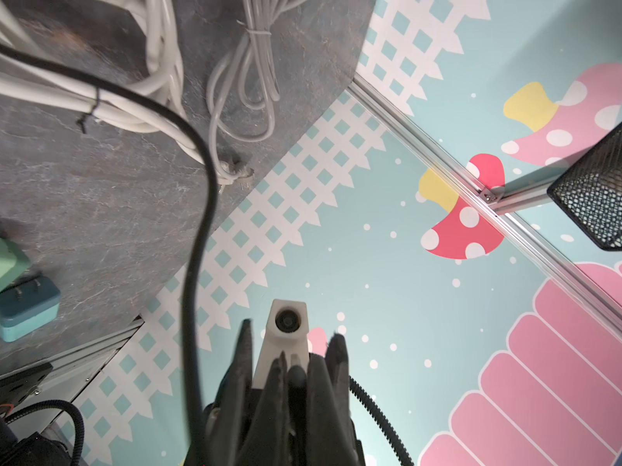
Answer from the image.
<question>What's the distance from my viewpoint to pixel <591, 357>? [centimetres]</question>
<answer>62.3</answer>
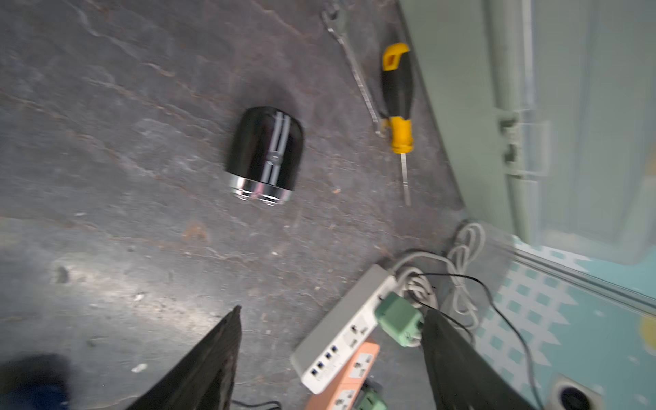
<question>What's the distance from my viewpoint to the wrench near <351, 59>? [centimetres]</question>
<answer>22.6</answer>
